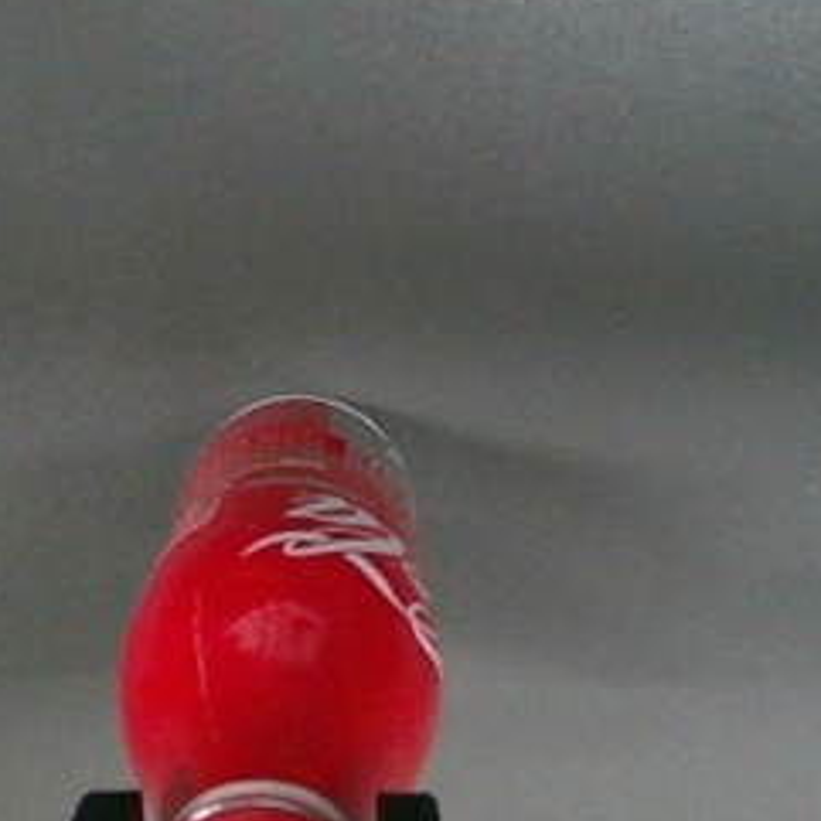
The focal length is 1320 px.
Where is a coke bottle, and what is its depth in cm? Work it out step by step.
Pixel: (281, 686)
Edge pixels: (127, 751), (427, 751)
Size in the image = 427 - 127 = 300 px
Actual size: about 4.2 cm
Depth = focal length * actual size / size in the image = 1320 * 4.2 / 300 = 18.5 cm
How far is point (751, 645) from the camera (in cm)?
31.7
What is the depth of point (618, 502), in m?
0.310
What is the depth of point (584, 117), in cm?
29.3
